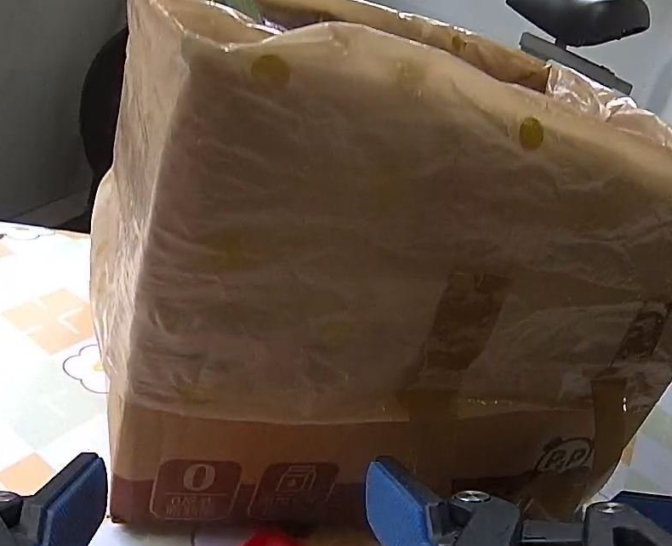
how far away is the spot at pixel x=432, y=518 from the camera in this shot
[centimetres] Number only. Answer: 10.1
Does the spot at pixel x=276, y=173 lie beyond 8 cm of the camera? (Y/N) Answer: Y
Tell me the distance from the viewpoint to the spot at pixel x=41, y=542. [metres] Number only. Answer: 0.084
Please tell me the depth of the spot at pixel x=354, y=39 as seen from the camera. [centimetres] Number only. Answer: 17.7
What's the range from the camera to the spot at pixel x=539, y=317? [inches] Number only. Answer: 10.0
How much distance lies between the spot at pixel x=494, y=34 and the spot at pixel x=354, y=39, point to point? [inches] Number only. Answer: 47.8
